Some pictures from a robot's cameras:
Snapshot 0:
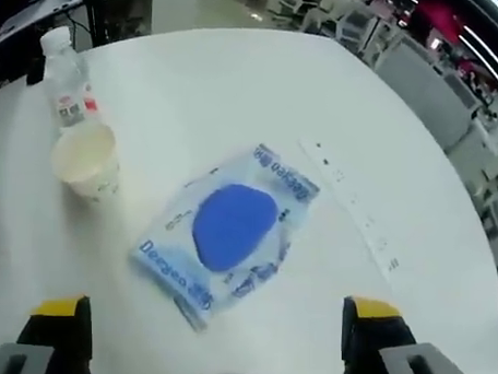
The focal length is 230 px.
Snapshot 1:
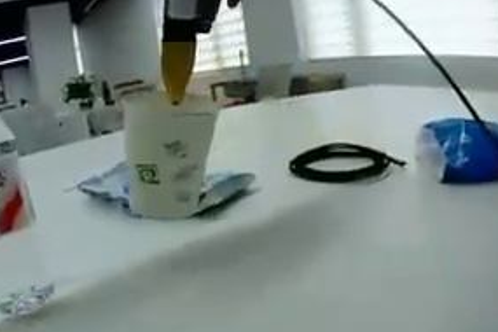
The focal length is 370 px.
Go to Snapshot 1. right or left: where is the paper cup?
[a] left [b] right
a
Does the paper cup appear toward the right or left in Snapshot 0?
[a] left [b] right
a
